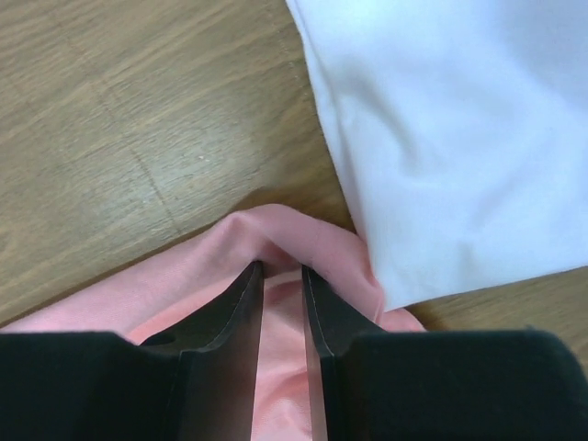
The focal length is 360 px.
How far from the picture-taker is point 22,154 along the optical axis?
0.142m

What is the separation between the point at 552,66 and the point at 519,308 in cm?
10.3

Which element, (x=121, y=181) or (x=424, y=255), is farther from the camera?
(x=121, y=181)

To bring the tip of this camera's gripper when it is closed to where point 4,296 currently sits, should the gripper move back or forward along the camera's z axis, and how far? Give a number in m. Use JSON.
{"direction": "forward", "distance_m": 0.019}

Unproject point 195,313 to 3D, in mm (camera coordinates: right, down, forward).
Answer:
(-26, 23, 92)

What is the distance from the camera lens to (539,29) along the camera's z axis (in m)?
0.095

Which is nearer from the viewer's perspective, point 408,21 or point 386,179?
point 408,21

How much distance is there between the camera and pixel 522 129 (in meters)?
0.104

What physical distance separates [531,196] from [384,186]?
0.148 feet

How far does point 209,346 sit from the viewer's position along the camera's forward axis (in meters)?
0.067

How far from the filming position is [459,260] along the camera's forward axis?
118 mm

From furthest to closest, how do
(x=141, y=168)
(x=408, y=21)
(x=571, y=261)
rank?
1. (x=141, y=168)
2. (x=571, y=261)
3. (x=408, y=21)

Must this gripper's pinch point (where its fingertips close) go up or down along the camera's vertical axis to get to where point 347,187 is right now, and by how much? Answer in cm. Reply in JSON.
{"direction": "up", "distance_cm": 3.2}

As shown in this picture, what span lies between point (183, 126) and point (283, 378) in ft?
0.389

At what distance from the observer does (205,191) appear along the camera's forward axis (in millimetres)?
143

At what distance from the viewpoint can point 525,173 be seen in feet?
0.357

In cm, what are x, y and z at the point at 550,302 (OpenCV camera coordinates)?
(11.0, 3.5, 15.4)

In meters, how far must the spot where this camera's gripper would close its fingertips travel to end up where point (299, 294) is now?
0.013

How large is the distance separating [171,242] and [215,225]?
0.081 feet

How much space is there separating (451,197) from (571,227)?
0.125ft

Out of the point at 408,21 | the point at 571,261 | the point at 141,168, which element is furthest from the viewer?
the point at 141,168

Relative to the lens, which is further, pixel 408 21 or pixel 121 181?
pixel 121 181

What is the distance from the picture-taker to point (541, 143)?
106mm

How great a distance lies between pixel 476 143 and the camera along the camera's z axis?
0.352 ft

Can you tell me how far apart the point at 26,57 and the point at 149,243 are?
0.080 meters

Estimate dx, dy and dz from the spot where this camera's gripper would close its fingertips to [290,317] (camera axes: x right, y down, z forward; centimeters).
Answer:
(0.4, 2.1, 0.6)

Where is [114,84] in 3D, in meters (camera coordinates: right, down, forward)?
(-0.066, -0.050, 0.130)
